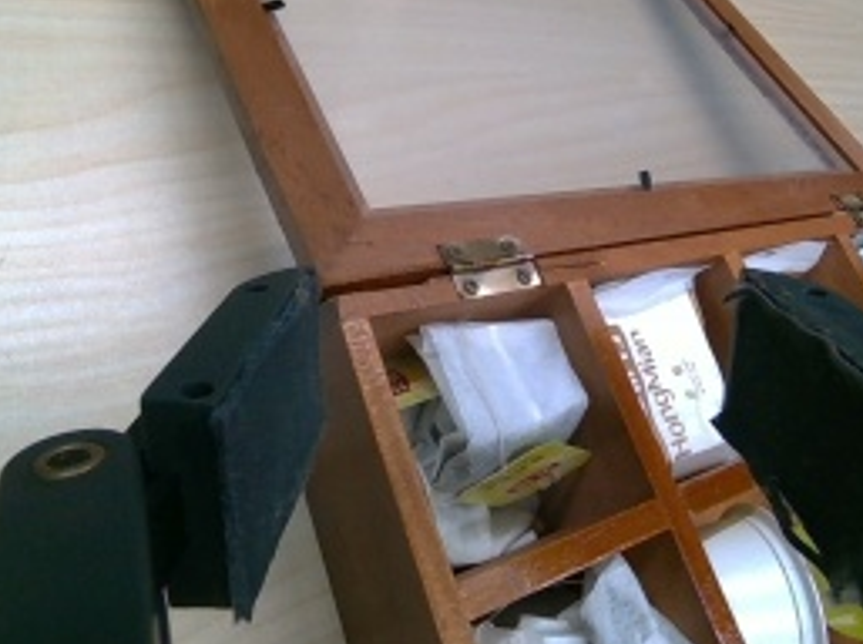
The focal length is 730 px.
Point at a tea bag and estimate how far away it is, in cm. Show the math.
Location: (508, 407)
Opposite edges: (454, 324), (515, 455)
Span in the image = √((515 − 454)² + (455 − 324)²) = 145 px
True span ≈ 3.3 cm
Depth = focal length × true span / span in the image = 730 × 3.3 / 145 = 16.6 cm
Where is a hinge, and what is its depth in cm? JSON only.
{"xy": [488, 259], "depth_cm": 17.8}
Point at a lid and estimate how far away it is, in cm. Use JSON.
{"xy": [498, 72], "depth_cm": 28.9}
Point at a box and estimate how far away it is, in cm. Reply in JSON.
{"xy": [532, 125], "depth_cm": 28.4}
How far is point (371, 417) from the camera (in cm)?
14.5
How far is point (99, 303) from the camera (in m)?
0.179
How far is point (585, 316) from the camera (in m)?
0.183
